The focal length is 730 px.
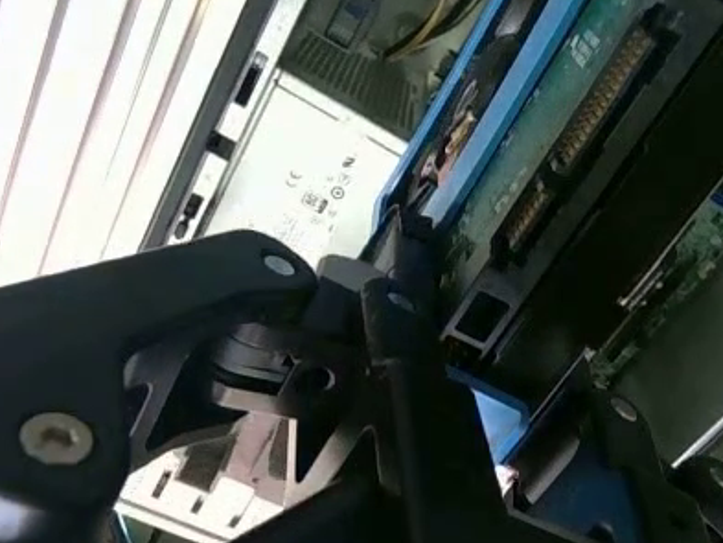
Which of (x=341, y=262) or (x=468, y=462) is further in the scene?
(x=341, y=262)

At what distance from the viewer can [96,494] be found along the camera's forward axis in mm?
66

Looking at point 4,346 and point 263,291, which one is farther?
point 263,291

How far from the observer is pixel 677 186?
11.0cm

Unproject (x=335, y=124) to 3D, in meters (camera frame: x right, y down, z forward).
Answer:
(-0.012, -0.070, 0.359)

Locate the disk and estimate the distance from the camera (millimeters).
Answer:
(615, 96), 107 millimeters

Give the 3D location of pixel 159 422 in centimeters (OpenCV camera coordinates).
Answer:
(-2.7, 2.0, 9.9)

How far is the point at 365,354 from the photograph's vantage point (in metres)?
0.11

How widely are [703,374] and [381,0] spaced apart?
12.52 inches

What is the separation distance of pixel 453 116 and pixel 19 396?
13.4 cm

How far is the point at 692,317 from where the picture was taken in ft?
1.69

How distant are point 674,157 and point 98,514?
9.2 cm

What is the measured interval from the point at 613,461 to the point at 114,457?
0.07 m

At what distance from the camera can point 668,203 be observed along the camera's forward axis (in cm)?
11.2

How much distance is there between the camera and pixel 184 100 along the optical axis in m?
0.35

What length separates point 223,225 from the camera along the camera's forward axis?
390mm

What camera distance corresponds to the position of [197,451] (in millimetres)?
660

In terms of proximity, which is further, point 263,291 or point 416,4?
point 416,4
